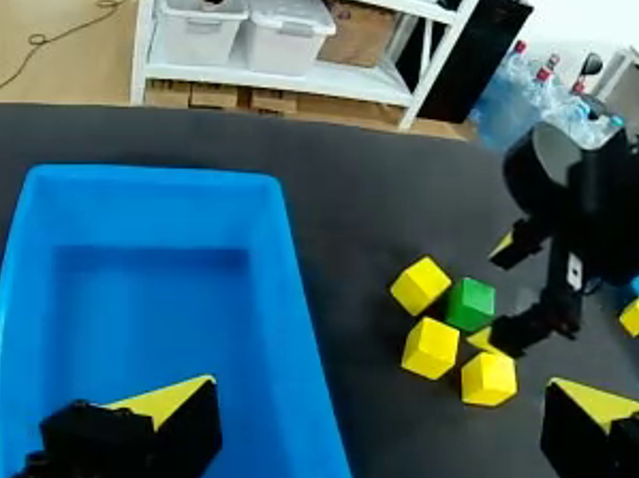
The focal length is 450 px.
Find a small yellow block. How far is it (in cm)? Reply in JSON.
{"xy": [417, 287], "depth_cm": 34.2}
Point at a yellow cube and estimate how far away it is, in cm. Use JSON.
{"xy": [432, 344], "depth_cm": 30.7}
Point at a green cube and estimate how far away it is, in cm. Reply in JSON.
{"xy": [471, 308], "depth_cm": 34.5}
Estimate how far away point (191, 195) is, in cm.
27.1
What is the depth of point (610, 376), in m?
0.39
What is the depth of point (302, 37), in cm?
144.7
